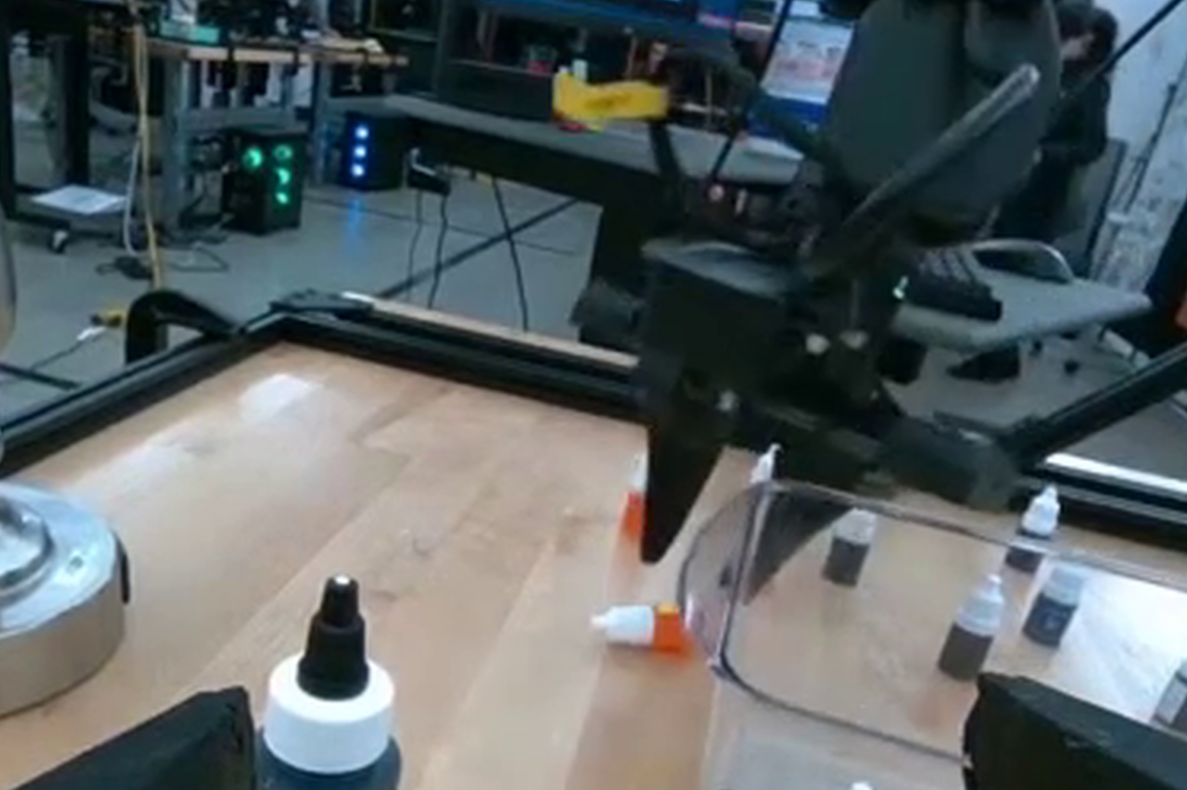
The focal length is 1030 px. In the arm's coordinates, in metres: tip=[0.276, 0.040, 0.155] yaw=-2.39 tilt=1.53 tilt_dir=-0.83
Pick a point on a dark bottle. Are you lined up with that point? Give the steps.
Dark bottle: at (328, 769)
Where the gripper would land if lowered straight down: below the picture
Offset right in the picture ≈ -0.036 m
Offset up in the picture ≈ 0.089 m
Picture right, in the arm's axes = (cos(yaw), sin(yaw)) = (cos(-2.39), sin(-2.39)) = (-0.731, -0.683)
Picture up, in the arm's axes = (-sin(yaw), cos(yaw)) = (0.683, -0.731)
Move = offset right * picture right + offset up * picture up = -0.036 * (-0.731, -0.683) + 0.089 * (0.683, -0.731) = (0.087, -0.040) m
New position = tip + move = (0.276, 0.040) + (0.087, -0.040) = (0.363, 0.000) m
Distance to move = sqrt(0.087^2 + (-0.040)^2) = 0.096 m
Lined up (within 0.02 m)? 0.096 >= 0.02, so no
